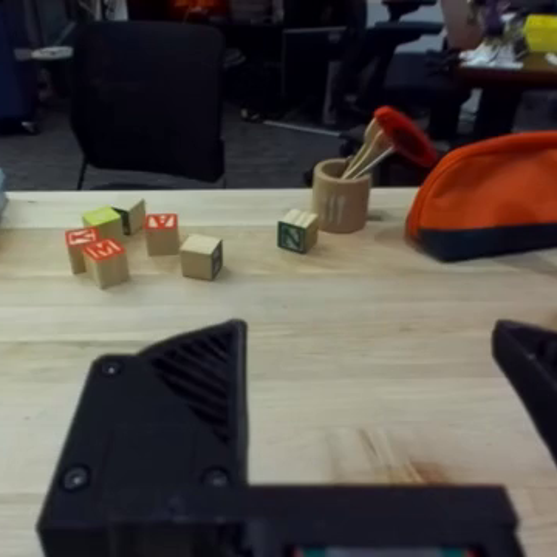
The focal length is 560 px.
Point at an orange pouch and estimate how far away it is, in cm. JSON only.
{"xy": [525, 189], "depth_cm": 53.4}
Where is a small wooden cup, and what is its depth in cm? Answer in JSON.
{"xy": [344, 195], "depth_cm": 55.9}
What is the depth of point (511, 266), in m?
0.530
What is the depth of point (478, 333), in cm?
45.3
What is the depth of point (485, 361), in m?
0.426
